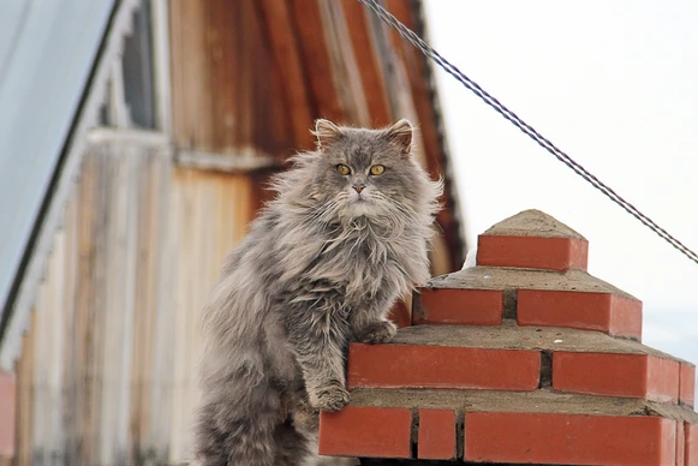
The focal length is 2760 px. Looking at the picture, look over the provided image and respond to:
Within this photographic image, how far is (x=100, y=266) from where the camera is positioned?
15.0m

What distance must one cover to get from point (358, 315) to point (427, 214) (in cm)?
102

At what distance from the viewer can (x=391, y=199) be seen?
313 inches

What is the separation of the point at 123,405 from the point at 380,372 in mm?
8759

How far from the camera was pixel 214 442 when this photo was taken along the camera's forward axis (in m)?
7.89

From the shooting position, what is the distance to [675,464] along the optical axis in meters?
6.69

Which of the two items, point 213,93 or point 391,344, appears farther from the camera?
point 213,93

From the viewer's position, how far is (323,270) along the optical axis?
7515mm

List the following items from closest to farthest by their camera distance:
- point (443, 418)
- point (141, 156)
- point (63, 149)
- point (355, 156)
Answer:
point (443, 418)
point (355, 156)
point (63, 149)
point (141, 156)

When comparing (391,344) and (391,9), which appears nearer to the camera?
(391,344)

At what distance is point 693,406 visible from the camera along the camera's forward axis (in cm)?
747

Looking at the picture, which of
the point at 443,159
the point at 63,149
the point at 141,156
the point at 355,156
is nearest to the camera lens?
the point at 355,156

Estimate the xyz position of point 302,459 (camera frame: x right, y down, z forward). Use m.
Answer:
(-0.14, 0.67, 8.12)

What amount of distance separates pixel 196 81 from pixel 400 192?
9254mm

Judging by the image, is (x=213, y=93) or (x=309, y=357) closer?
(x=309, y=357)

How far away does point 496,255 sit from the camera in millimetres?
7227

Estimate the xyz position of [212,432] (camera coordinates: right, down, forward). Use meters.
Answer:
(-0.39, 0.57, 7.90)

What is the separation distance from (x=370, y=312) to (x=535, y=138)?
2.63 ft

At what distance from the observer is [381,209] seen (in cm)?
779

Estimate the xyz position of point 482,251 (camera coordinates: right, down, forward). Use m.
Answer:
(0.35, 0.05, 7.24)

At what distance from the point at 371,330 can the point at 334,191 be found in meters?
0.86

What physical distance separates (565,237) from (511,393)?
0.68 m

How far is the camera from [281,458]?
7.99 m
